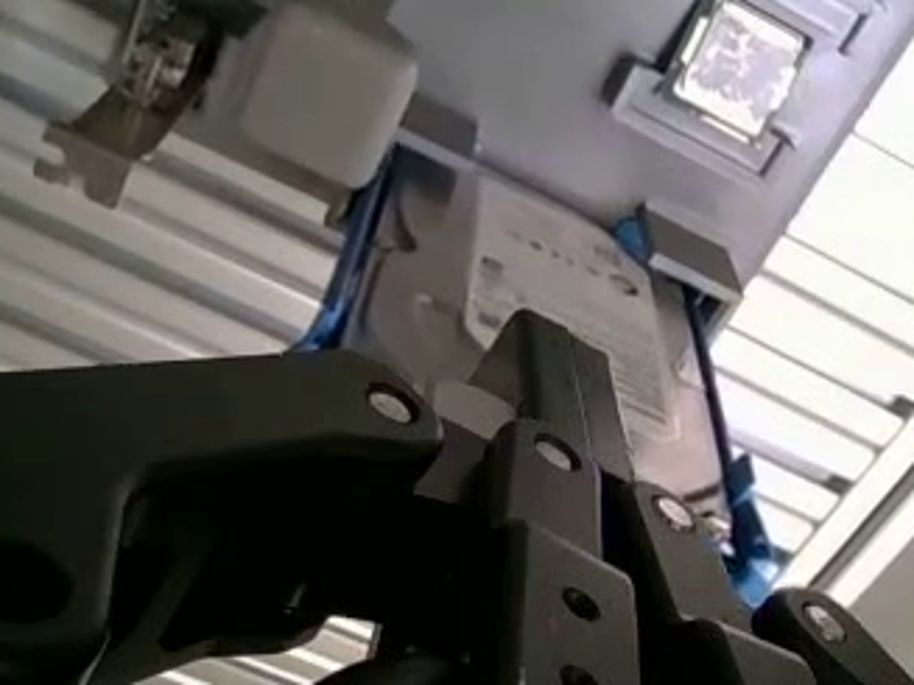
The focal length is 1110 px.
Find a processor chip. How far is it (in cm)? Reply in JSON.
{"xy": [736, 68], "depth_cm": 33.0}
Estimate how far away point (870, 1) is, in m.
0.324
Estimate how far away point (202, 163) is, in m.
0.363
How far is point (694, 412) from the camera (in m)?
0.286
